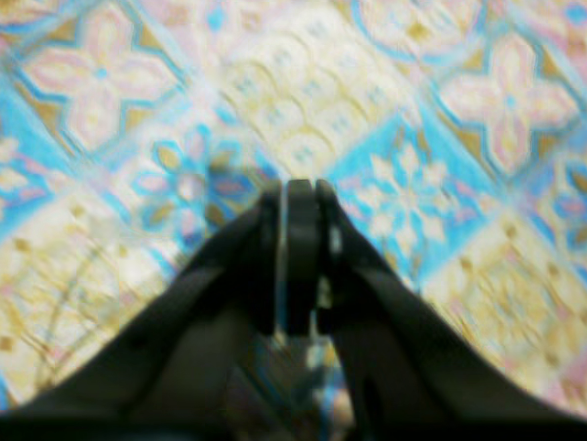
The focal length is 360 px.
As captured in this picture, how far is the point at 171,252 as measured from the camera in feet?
0.65

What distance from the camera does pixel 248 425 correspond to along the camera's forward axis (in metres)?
0.19

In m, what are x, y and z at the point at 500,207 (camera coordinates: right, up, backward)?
(0.121, 0.007, -0.211)

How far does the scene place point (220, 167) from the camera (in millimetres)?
207

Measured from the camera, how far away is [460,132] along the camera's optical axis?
21.7 cm

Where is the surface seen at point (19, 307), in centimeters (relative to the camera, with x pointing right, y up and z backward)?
(-14.3, -4.5, -19.0)

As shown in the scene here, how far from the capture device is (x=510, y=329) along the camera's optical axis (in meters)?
0.20

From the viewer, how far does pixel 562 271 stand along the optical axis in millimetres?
206

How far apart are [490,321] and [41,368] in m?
0.24

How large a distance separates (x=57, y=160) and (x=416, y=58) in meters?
0.22

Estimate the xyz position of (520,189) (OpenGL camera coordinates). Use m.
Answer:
(0.134, 0.018, -0.213)

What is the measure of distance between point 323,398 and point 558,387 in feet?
0.43

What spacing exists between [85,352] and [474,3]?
1.009 feet

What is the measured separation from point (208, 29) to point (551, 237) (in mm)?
235

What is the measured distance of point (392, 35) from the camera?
22.5cm

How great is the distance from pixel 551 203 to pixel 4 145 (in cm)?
31.3

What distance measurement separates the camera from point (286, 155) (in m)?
0.21

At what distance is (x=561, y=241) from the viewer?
20.9 cm
